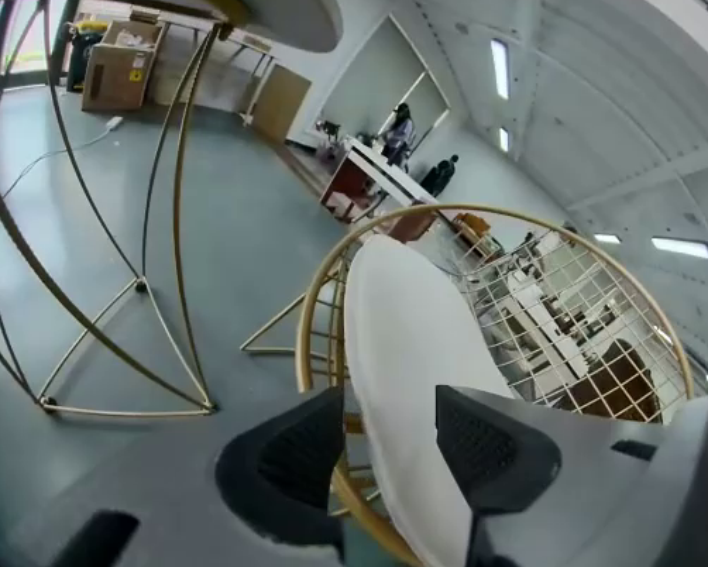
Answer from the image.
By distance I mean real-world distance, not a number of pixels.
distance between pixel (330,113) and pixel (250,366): 388.5 cm
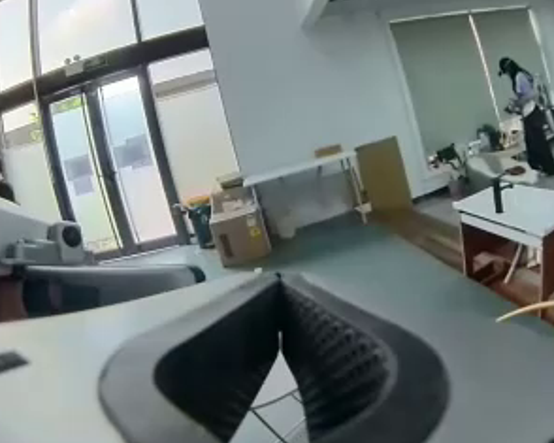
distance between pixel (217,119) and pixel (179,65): 87.3 cm
